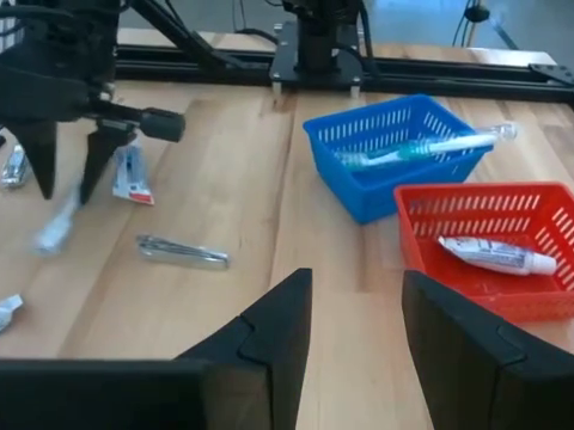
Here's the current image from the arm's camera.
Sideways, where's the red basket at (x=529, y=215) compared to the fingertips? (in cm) 16.9 right
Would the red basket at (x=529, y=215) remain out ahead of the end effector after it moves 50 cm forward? No
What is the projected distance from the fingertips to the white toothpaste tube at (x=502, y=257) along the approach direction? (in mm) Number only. 189
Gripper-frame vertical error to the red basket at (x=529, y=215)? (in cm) 6.6 down
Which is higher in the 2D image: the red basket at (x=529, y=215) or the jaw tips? The red basket at (x=529, y=215)
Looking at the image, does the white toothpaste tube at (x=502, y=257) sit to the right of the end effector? Yes
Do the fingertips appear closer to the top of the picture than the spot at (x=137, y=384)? Yes
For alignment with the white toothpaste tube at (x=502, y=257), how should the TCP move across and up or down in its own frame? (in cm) 13.1 right, 8.7 down
